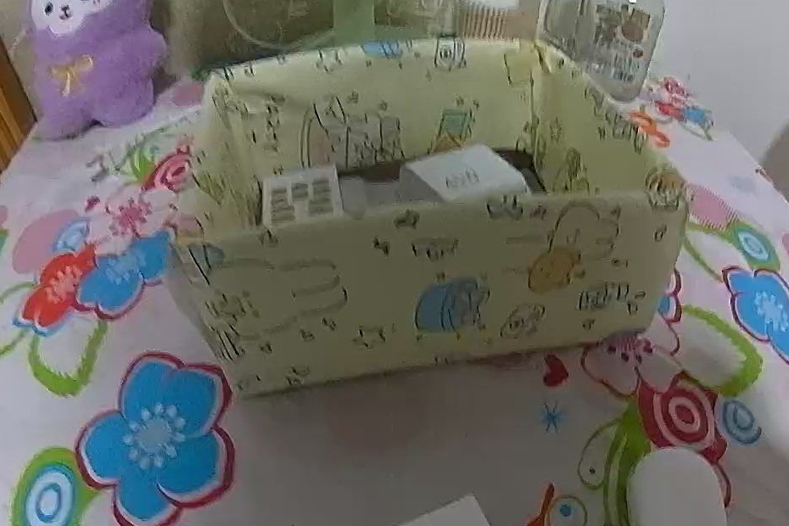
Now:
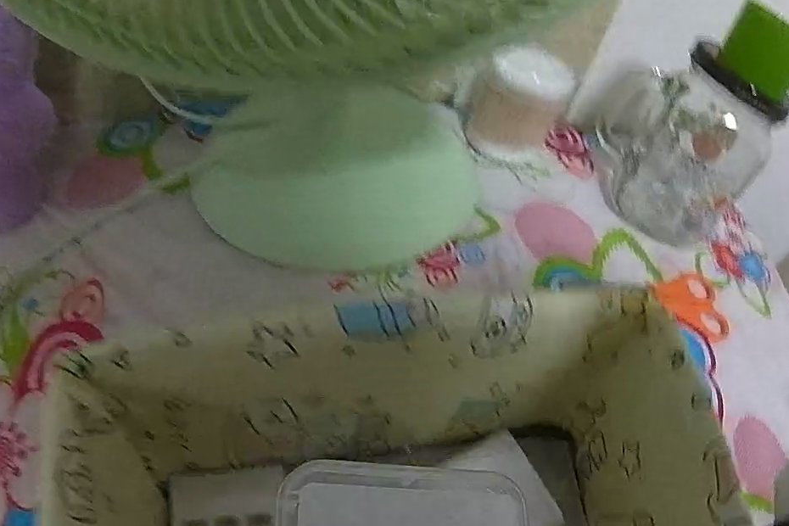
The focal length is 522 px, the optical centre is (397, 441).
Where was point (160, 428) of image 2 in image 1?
[263, 126]
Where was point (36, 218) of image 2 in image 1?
[151, 114]
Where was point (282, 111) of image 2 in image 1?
[324, 32]
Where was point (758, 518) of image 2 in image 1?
[713, 240]
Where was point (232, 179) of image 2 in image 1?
hidden
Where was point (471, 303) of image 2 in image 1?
[430, 41]
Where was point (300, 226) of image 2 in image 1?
hidden
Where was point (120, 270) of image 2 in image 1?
hidden
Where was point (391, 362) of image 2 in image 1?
[392, 73]
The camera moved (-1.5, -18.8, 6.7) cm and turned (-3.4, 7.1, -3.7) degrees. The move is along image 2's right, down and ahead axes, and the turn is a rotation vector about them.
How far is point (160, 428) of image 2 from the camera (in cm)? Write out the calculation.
In image 1: (263, 126)
Lens distortion: too large to triangulate
Estimated depth: about 15.5 cm
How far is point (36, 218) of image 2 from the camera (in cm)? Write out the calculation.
In image 1: (151, 114)
Lens distortion: too large to triangulate
Estimated depth: about 24.8 cm
